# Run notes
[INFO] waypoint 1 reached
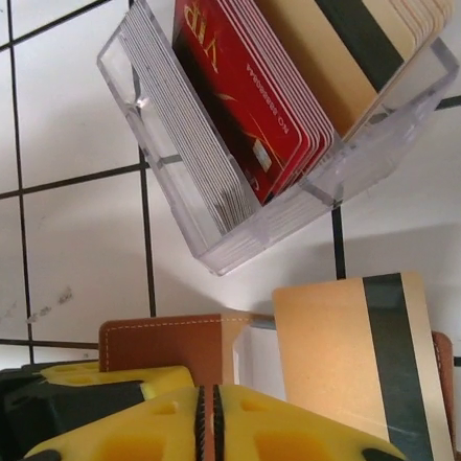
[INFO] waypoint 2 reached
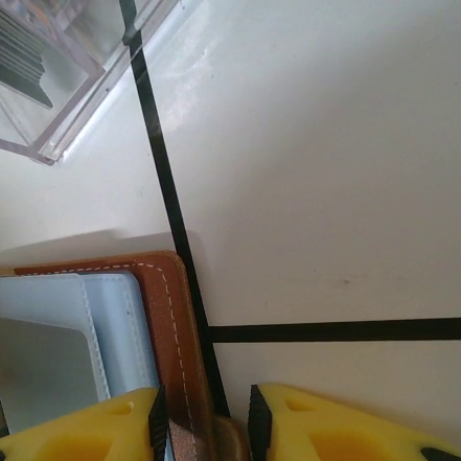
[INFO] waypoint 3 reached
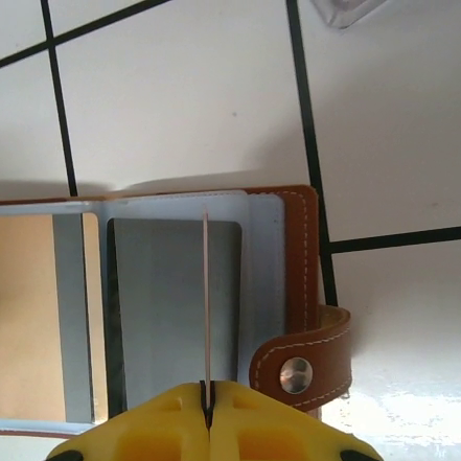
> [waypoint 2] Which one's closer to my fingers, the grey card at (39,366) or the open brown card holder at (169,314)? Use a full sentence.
Measured against the grey card at (39,366) and the open brown card holder at (169,314), the gripper tips sit closer to the open brown card holder.
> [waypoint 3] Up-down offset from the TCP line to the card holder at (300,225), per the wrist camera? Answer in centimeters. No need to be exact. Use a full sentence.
The vertical component of the card holder at (300,225)'s offset from the gripper axis, in the wrist image, is 2 cm up.
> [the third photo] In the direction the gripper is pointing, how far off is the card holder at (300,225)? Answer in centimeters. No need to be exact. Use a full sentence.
The approach-axis offset between the TCP and the card holder at (300,225) is 6 cm.
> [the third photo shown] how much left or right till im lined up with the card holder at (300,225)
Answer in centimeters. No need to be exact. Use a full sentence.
The off-center distance of the card holder at (300,225) from the gripper centerline is 3 cm right.
